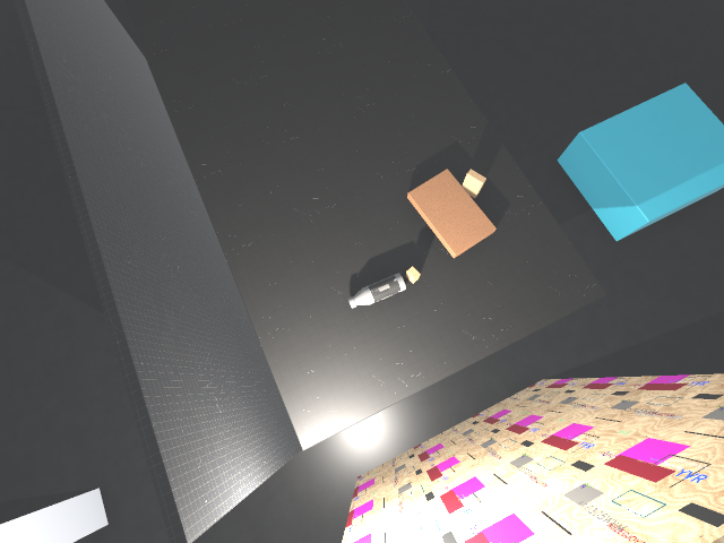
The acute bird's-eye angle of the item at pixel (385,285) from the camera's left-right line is 23°.
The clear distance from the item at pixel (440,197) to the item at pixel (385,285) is 15.6cm.
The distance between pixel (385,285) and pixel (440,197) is 30.7cm.
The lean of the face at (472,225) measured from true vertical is 90°.
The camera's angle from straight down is 16°.
